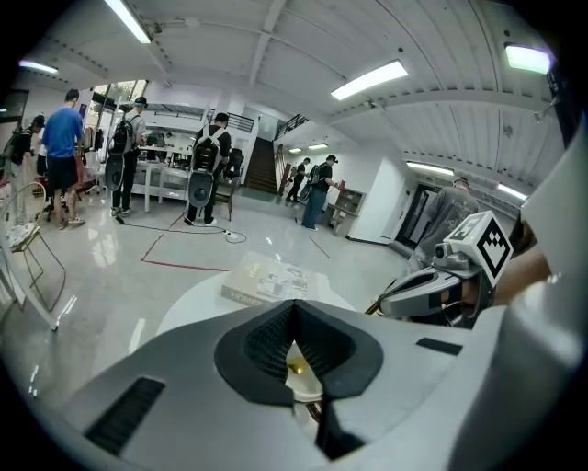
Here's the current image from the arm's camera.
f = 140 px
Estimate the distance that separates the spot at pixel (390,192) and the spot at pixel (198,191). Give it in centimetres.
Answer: 452.8 centimetres
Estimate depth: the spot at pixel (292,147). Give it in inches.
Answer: 195.6 inches
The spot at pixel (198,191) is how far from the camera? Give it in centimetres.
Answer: 155.2 centimetres
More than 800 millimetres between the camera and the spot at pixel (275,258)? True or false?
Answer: True
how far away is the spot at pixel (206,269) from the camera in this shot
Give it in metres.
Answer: 1.166 metres
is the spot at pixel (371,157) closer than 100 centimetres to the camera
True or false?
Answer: False
